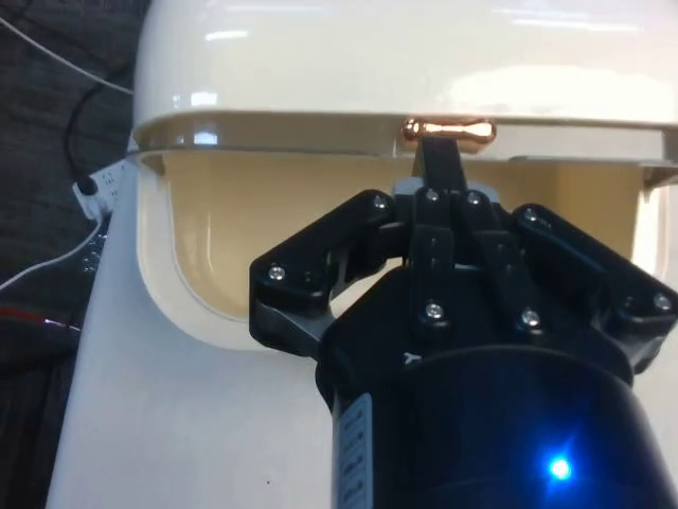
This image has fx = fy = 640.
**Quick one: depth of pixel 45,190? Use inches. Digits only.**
54

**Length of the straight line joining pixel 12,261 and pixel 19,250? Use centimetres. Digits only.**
3

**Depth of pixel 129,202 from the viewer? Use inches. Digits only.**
22

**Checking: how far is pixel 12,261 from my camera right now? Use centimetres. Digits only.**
136

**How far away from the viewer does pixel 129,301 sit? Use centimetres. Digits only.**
56

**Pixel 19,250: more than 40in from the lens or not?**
Yes.

